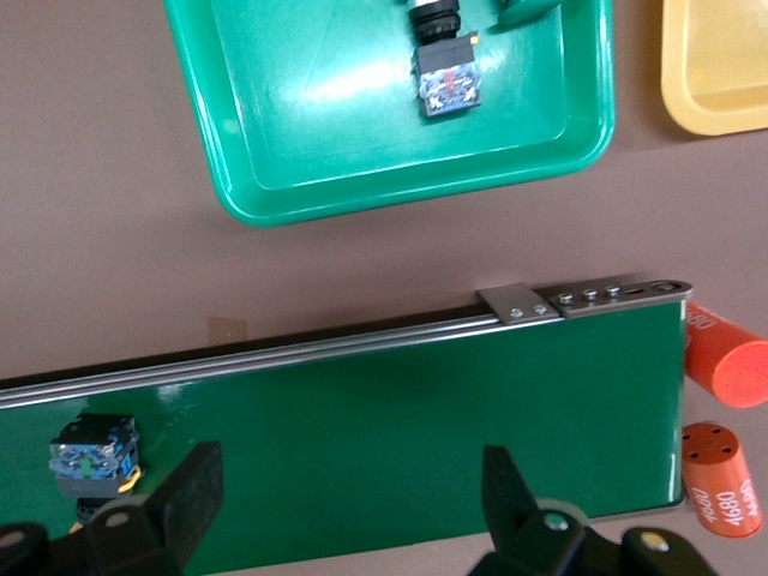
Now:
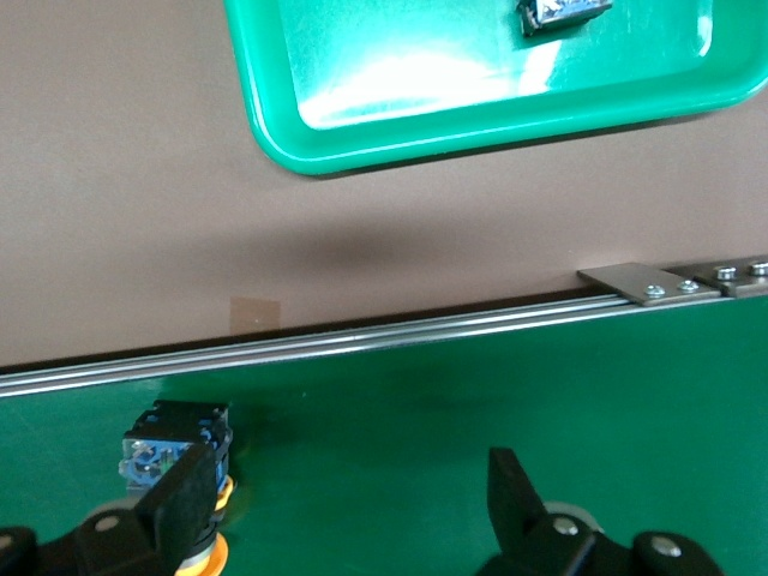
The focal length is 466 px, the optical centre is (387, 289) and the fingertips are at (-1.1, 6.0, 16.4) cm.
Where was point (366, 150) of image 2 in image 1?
[306, 209]
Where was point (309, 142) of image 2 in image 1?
[262, 204]
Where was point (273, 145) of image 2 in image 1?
[234, 208]
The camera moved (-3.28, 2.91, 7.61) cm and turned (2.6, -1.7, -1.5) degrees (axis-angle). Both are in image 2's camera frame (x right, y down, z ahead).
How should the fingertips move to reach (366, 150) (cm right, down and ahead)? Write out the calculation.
Same point in image 1: (306, 209)
Lens distortion: small
Without the rotation = (306, 209) rotated by (-2.6, 1.7, 1.5) degrees = (322, 229)
Shift in y = 229 - 150 = 79 px
Pixels from centre = 229 - 289 = -60 px
Depth = (focal length × move down - pixels from centre × move ahead) / shift = (466 × 2.91 - (-60) × 7.61) / 79 = (1356.06 - (-456.6)) / 79 = 1812.66 / 79 = 22.9 cm
Right of the camera = (x - centre x) × depth / focal length = (366 - 387) × 22.9 / 466 = -1.0 cm
Down from the camera = (y - centre y) × depth / focal length = (150 - 289) × 22.9 / 466 = -6.8 cm
From the fingertips = (right, down, depth) - fingertips = (-1.0, -6.8, 22.9) - (-1.1, 6.0, 16.4) = (0.1, -12.8, 6.5) cm
Between the fingers? no
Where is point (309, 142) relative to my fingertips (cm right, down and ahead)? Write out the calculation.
Same point in image 1: (262, 204)
Lens distortion: small
Without the rotation = (262, 204) rotated by (-2.6, 1.7, 1.5) degrees = (280, 223)
Shift in y = 223 - 142 = 81 px
Pixels from centre = 223 - 289 = -66 px
Depth = (focal length × move down - pixels from centre × move ahead) / shift = (466 × 2.91 - (-66) × 7.61) / 81 = (1356.06 - (-502.26)) / 81 = 1858.32 / 81 = 22.9 cm
Right of the camera = (x - centre x) × depth / focal length = (309 - 387) × 22.9 / 466 = -3.8 cm
Down from the camera = (y - centre y) × depth / focal length = (142 - 289) × 22.9 / 466 = -7.2 cm
From the fingertips = (right, down, depth) - fingertips = (-3.8, -7.2, 22.9) - (-1.1, 6.0, 16.4) = (-2.7, -13.2, 6.5) cm
Between the fingers? no
